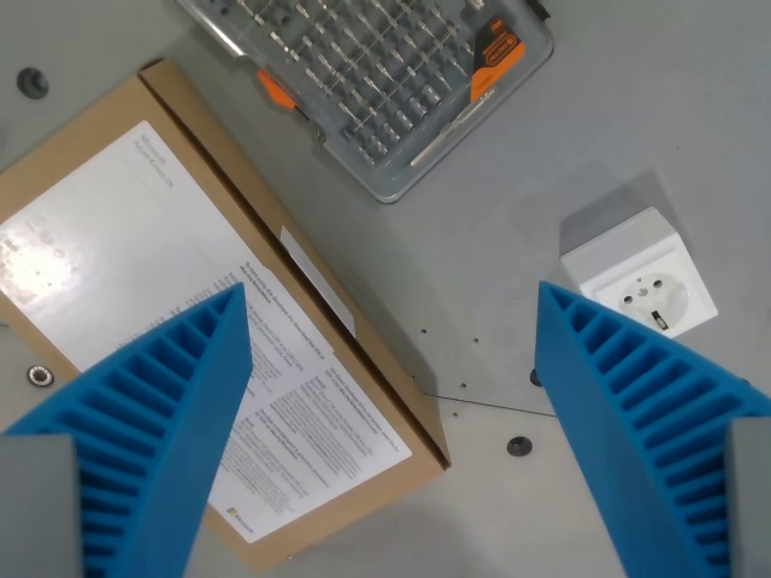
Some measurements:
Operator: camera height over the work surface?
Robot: 42.8 cm
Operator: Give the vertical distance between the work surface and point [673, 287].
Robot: 4.0 cm
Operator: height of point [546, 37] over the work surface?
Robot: 1.7 cm
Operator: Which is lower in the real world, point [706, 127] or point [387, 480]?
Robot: point [706, 127]
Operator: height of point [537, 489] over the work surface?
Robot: 0.0 cm
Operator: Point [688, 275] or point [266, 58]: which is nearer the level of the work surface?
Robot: point [266, 58]
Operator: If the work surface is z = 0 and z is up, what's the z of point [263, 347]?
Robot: 5.9 cm
